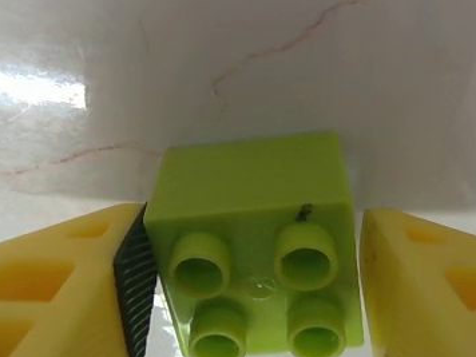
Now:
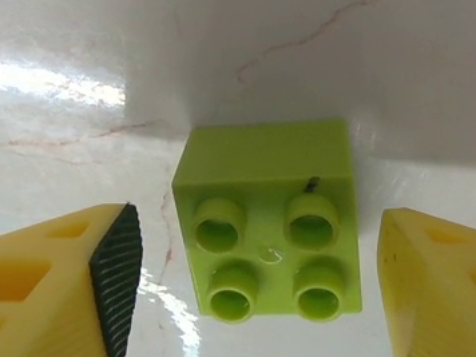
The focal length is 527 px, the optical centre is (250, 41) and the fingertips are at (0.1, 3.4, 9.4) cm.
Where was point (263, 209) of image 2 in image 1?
[250, 242]
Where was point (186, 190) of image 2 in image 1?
[162, 225]
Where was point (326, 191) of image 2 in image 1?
[321, 219]
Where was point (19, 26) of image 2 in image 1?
out of view
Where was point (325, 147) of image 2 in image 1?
[317, 167]
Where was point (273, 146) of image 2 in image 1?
[259, 167]
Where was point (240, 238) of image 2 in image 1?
[225, 277]
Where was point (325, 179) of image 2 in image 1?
[319, 206]
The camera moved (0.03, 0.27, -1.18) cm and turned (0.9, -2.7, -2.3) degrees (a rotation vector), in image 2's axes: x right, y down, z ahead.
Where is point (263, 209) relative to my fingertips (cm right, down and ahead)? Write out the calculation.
Same point in image 1: (250, 242)
Lens distortion: small
Corrected for the turn = (250, 242) rotated by (-0.9, 2.7, 2.3) degrees = (267, 252)
Parallax in y = 252 - 209 = 43 px
Pixels from centre = 252 - 41 = 211 px
Depth = (focal length * move down - pixels from centre * move ahead) / parallax = (527 * 0.27 - 211 * (-1.18)) / 43 = (142.29 - (-248.98)) / 43 = 391.27 / 43 = 9.1 cm
Right of the camera = (x - centre x) * depth / focal length = (263 - 250) * 9.1 / 527 = 0.2 cm
Down from the camera = (y - centre y) * depth / focal length = (209 - 41) * 9.1 / 527 = 2.9 cm
Offset = (right, down, depth) - fingertips = (0.2, 2.9, 9.1) - (0.1, 3.4, 9.4) = (0.1, -0.5, -0.3) cm
Between the fingers? yes
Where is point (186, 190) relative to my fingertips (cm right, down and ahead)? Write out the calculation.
Same point in image 1: (162, 225)
Lens distortion: small
Corrected for the turn = (162, 225) rotated by (-0.9, 2.7, 2.3) degrees = (179, 230)
Parallax in y = 230 - 190 = 40 px
Pixels from centre = 230 - 41 = 189 px
Depth = (focal length * move down - pixels from centre * move ahead) / parallax = (527 * 0.27 - 189 * (-1.18)) / 40 = (142.29 - (-223.02)) / 40 = 365.31 / 40 = 9.1 cm
Right of the camera = (x - centre x) * depth / focal length = (186 - 250) * 9.1 / 527 = -1.1 cm
Down from the camera = (y - centre y) * depth / focal length = (190 - 41) * 9.1 / 527 = 2.6 cm
Offset = (right, down, depth) - fingertips = (-1.1, 2.6, 9.1) - (0.1, 3.4, 9.4) = (-1.2, -0.8, -0.3) cm
Between the fingers? yes
